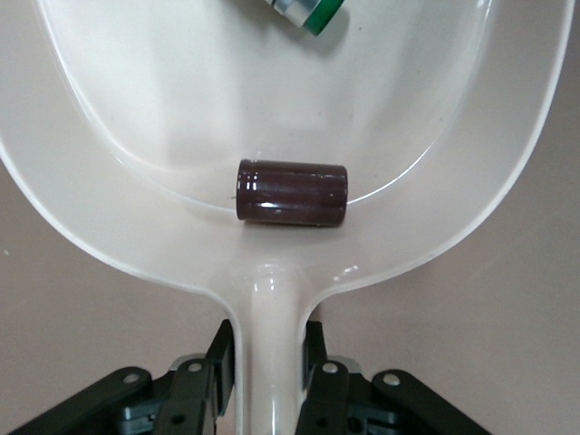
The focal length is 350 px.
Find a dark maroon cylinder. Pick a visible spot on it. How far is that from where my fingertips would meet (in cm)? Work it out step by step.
Where the fingertips would meet: at (270, 354), depth ≈ 16.4 cm
Dark maroon cylinder: at (292, 191), depth ≈ 15.8 cm
Forward = object depth - fingertip depth = 15.8 - 16.4 = -0.6 cm
Right of the fingertips ≈ 1.0 cm
Down from the fingertips ≈ -7.6 cm
Distance = √(forward² + right² + down²) = √((-0.6)² + 1.0² + (-7.6)²) = 7.7 cm
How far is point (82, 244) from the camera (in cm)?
13.3
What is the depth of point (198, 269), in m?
0.15
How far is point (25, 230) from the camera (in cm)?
19.9
